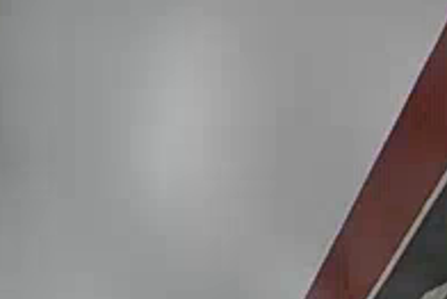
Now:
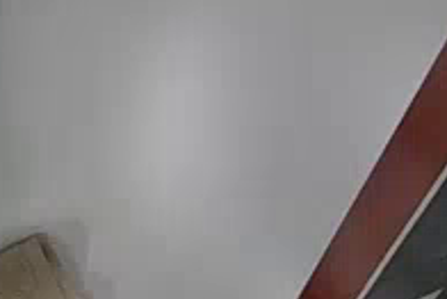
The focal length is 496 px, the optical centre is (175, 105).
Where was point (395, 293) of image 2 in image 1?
[412, 282]
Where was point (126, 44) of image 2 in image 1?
[123, 6]
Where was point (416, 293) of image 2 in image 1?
[432, 282]
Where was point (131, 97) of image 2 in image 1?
[131, 64]
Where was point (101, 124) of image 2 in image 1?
[101, 93]
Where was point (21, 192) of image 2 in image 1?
[22, 168]
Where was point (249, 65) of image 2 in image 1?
[253, 29]
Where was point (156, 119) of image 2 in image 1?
[158, 88]
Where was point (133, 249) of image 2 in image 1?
[142, 229]
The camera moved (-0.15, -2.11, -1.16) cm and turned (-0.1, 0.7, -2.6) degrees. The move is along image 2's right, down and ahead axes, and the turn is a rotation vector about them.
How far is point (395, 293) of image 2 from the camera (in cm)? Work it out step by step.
Same point in image 1: (412, 282)
Lens distortion: small
Corrected for the turn = (412, 282) rotated by (0.1, -0.7, 2.6) degrees = (396, 290)
Shift in y = 290 - 293 = -3 px, too small to triangulate
Estimated depth ≈ 373.0 cm
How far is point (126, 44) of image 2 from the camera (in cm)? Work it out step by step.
Same point in image 1: (123, 6)
Lens distortion: small
Corrected for the turn = (123, 6) rotated by (0.1, -0.7, 2.6) degrees = (121, 3)
Shift in y = 3 - 44 = -41 px
Pixels from centre = 3 - 105 = -102 px
Depth = (focal length × move down - pixels from centre × move ahead) / shift = (496 × (-2.11) - (-102) × (-1.16)) / (-41) = (-1046.56 - 118.32) / (-41) = -1164.88 / (-41) = 28.4 cm
